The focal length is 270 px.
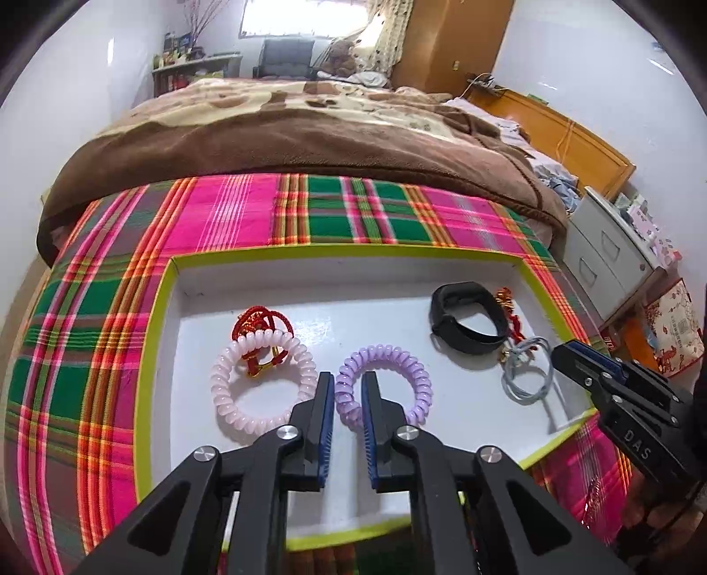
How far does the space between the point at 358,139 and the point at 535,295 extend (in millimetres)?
555

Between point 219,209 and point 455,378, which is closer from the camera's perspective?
point 455,378

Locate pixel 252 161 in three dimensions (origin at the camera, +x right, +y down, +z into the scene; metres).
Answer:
(-0.204, -0.308, 0.479)

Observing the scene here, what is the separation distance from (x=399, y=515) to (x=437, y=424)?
0.056 metres

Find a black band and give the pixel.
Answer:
(469, 323)

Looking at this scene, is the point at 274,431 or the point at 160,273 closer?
the point at 274,431

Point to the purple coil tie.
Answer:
[398,358]

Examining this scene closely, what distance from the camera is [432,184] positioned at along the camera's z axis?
1.916 feet

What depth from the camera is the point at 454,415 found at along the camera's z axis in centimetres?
14.4

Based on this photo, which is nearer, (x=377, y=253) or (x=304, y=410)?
(x=304, y=410)

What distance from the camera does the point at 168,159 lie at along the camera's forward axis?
1.333ft

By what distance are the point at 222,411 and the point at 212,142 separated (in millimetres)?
587

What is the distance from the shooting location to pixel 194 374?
0.428ft

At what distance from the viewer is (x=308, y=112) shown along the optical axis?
0.614m

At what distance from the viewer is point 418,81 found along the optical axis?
154.0 cm

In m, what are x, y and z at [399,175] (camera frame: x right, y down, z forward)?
(0.112, -0.307, 0.562)

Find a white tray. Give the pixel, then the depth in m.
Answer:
[186, 310], 0.152 m

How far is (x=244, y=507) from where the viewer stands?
0.047 meters

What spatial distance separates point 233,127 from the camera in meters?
0.487

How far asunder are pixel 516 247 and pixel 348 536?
0.332 metres
